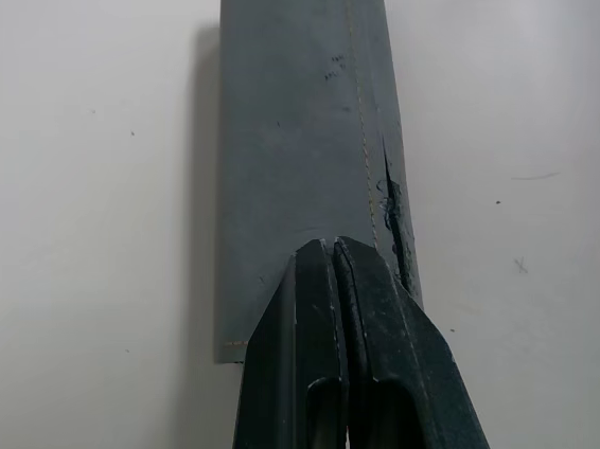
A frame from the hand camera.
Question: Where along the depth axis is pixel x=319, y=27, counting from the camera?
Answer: 4.8 in.

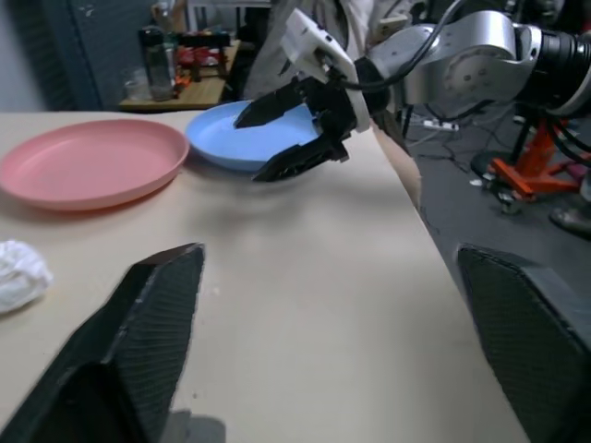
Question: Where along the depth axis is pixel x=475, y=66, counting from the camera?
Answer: 11.1 in.

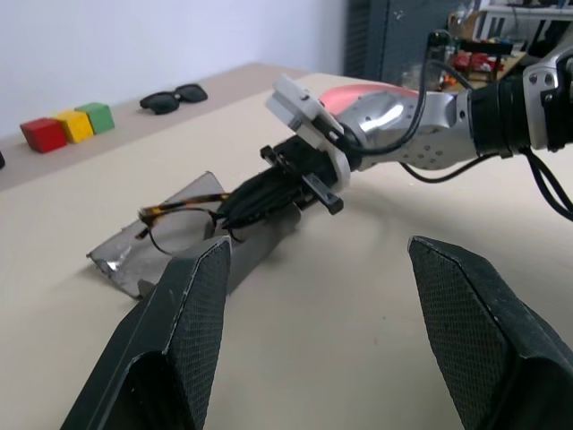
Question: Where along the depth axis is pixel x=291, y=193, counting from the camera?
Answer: 11.6 in.

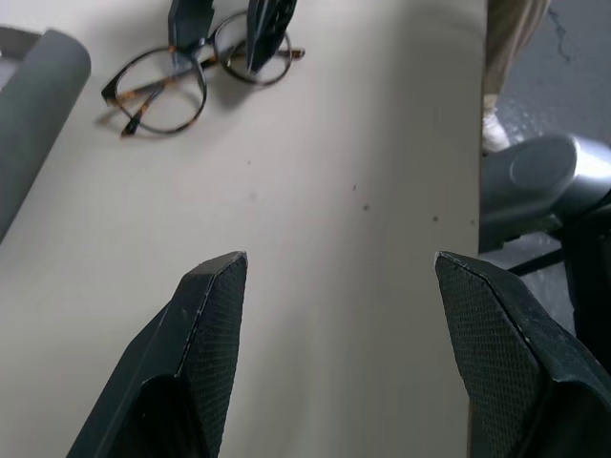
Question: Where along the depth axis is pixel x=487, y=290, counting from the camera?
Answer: 3.0 in.

